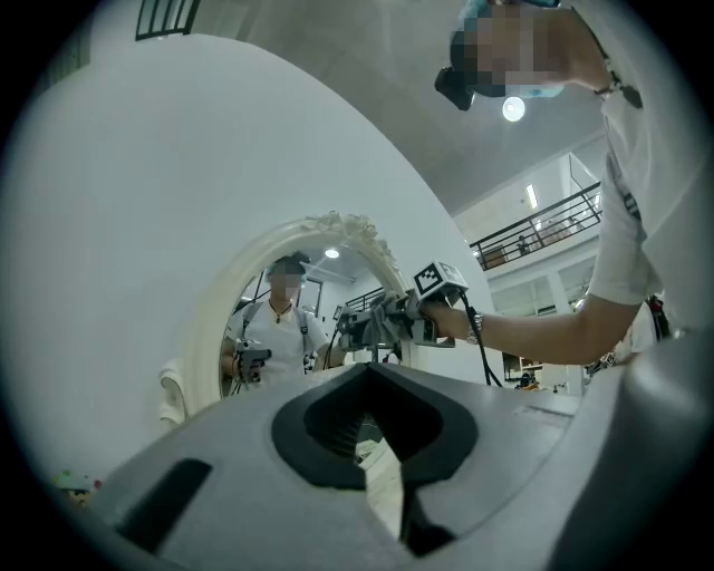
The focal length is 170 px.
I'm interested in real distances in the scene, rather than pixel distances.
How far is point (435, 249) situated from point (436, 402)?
34.16 inches

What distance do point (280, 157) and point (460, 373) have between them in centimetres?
100.1

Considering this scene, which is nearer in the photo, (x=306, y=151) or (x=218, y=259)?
(x=218, y=259)

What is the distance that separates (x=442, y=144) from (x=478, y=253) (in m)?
2.446

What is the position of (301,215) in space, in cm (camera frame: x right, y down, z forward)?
(-13.6, -16.2, 37.1)

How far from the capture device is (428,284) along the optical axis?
0.985 feet

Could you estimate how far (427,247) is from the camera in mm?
756

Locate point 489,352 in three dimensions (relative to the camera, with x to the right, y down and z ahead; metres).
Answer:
(0.894, 0.477, 0.946)

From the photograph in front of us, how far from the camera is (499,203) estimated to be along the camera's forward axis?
3.250m

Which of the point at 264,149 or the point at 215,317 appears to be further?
the point at 264,149

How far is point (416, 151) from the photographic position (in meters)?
2.849

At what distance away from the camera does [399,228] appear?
2.109 ft

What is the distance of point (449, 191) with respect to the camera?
3.483m

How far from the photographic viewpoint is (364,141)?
80.5 cm

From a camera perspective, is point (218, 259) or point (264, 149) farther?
point (264, 149)

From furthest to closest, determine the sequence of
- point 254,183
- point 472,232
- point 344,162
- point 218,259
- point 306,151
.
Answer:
point 472,232
point 344,162
point 306,151
point 254,183
point 218,259

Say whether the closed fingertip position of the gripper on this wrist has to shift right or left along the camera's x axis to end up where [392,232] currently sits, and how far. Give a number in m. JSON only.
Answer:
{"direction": "right", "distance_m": 0.111}

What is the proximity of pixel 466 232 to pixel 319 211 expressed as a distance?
484.5 centimetres

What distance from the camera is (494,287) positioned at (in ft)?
8.910

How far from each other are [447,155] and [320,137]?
3.655m

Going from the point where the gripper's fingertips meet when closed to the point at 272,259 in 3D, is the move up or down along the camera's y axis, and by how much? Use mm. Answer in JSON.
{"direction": "up", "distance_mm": 102}

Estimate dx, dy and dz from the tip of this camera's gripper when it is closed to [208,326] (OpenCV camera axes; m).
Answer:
(-0.233, 0.010, 0.087)

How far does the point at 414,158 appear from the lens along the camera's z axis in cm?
302.8

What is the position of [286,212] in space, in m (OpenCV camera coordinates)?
(-0.166, -0.163, 0.348)

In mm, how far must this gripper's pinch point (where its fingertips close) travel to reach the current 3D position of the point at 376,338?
337

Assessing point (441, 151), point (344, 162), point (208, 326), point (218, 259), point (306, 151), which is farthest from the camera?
point (441, 151)

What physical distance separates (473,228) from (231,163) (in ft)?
16.608
